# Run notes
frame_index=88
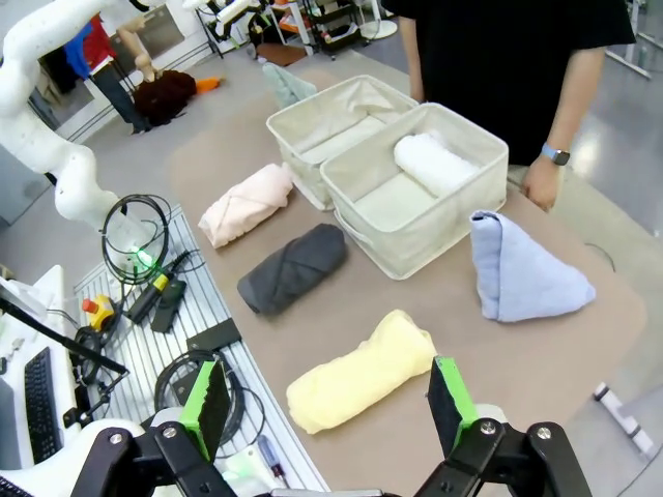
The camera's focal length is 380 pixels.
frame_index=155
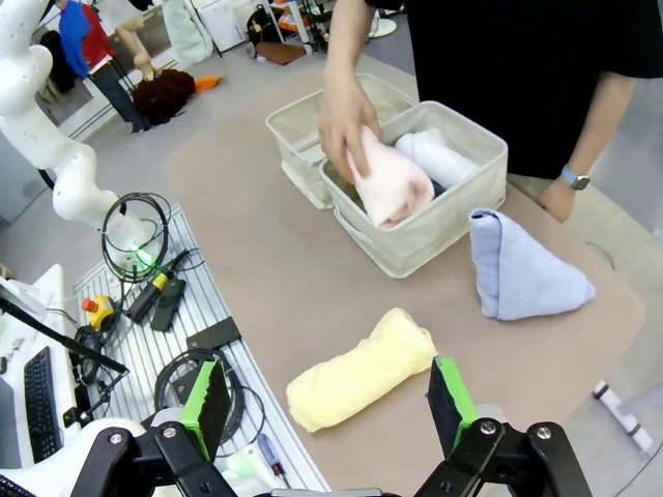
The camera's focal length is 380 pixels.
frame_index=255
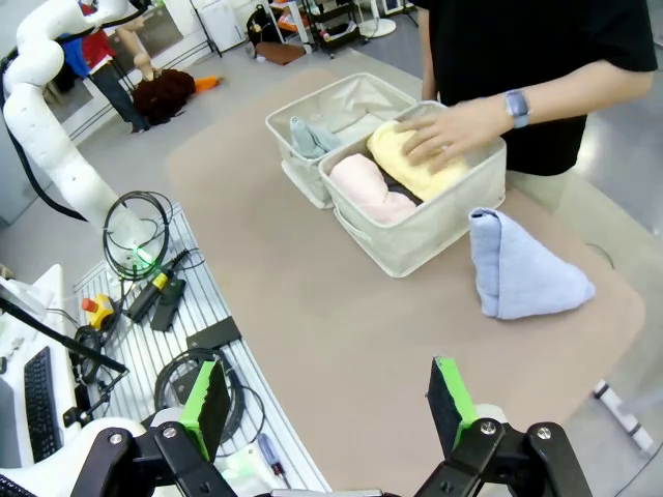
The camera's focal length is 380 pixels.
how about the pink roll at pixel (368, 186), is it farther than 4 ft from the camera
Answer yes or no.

No

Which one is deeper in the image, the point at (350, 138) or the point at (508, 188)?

The point at (350, 138)

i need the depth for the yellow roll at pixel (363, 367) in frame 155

Around 1.7 ft

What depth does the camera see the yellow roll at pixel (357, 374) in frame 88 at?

Around 1.6 ft

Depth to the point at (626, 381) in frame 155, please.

Around 3.7 ft

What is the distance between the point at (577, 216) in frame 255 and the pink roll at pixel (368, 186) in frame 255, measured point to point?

Around 4.9 ft

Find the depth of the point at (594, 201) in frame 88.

Around 5.3 ft

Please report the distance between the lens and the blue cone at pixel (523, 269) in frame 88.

Around 1.6 ft

